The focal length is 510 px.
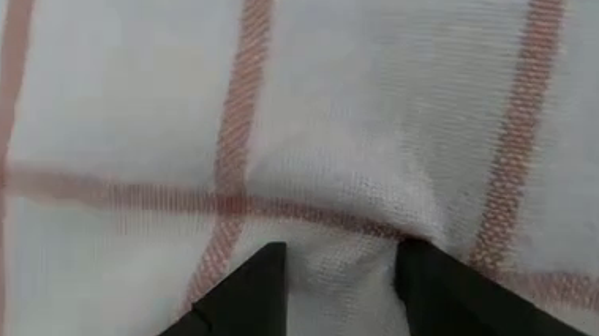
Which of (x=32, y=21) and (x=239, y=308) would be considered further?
(x=32, y=21)

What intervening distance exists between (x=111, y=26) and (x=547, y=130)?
0.097 m

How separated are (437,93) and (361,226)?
3.2 cm

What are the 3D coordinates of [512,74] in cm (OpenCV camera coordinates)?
(4.3, -1.9, 10.4)

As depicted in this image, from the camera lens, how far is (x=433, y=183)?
10.6cm

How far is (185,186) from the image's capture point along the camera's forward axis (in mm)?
115

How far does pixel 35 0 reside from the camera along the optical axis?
120 millimetres

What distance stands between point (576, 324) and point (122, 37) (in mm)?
115

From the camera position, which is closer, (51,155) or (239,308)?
(239,308)

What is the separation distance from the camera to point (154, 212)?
11.7cm

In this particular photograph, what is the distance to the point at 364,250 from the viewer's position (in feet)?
0.357

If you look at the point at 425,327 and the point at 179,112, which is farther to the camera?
the point at 179,112

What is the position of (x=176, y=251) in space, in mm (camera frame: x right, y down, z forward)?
(-28, 19, 116)

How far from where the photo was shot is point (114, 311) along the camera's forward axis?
11.7 centimetres

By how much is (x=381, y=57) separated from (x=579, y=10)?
0.040 metres

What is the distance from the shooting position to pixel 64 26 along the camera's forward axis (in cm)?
11.9

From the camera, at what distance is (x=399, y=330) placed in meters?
0.109

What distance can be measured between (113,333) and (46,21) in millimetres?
74

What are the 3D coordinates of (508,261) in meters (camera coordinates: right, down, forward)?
(0.043, 0.019, 0.104)

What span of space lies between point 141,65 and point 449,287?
81 mm

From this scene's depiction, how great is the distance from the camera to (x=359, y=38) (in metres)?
0.109
